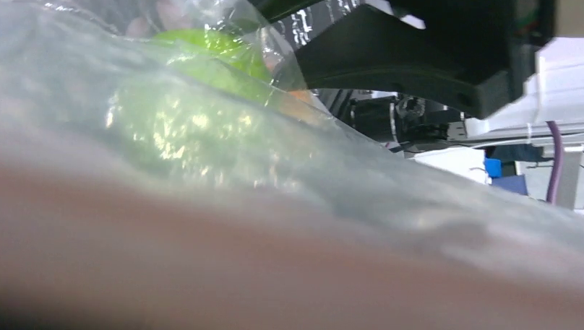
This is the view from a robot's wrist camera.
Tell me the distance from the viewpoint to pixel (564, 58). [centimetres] The distance from the camera to pixel (564, 58) is 30.0 centimetres.
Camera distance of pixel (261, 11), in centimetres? Pixel (261, 11) has a depth from the camera of 14.0 centimetres.
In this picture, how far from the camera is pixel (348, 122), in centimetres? The depth of pixel (348, 122) is 42.9 centimetres.
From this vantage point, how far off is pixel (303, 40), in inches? Pixel (303, 40) appears at a camera distance of 13.5 inches.
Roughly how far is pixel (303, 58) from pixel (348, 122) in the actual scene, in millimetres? Measured in 3D, the distance from pixel (303, 58) to pixel (348, 122) is 263 millimetres.
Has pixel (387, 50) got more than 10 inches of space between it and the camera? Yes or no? No
